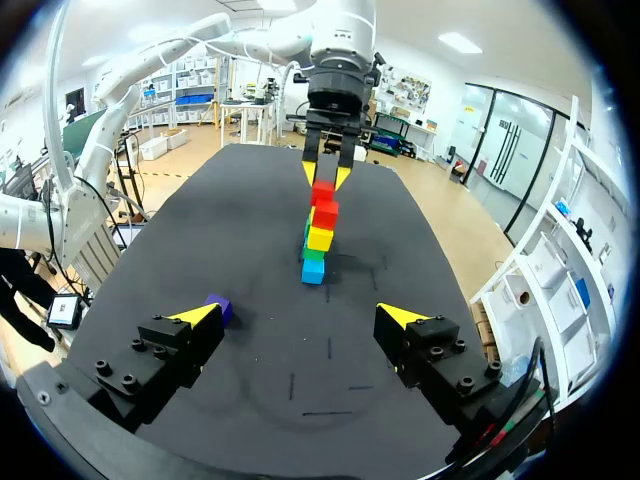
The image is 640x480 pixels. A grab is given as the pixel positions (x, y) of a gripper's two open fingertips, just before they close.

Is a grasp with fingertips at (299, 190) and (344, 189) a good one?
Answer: Yes

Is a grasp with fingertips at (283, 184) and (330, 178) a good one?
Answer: No

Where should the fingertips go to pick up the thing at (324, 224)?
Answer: [[300, 215], [348, 204]]

